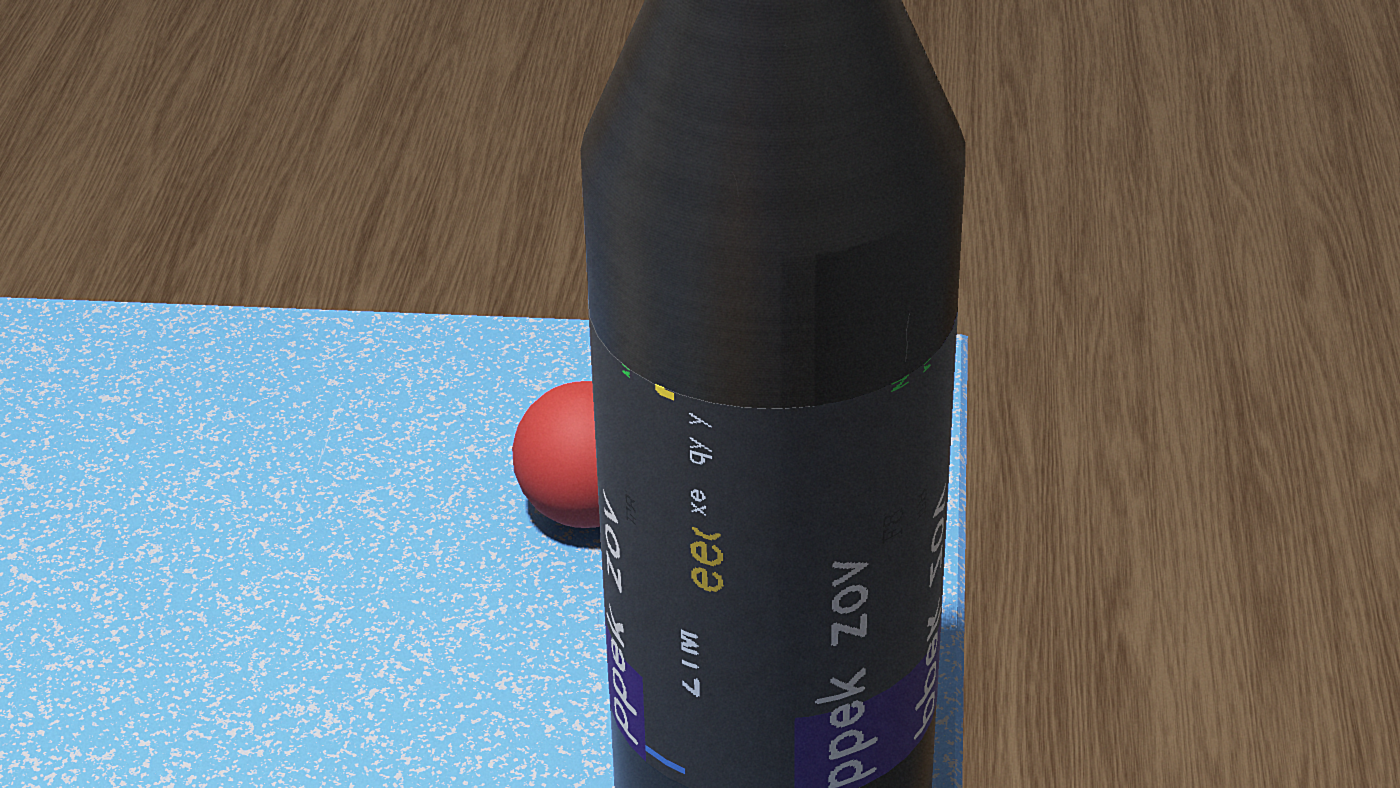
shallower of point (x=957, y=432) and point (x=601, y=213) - Point (x=601, y=213)
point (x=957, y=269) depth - 51.3 centimeters
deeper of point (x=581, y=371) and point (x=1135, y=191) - Point (x=1135, y=191)
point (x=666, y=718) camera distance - 56.1 centimeters
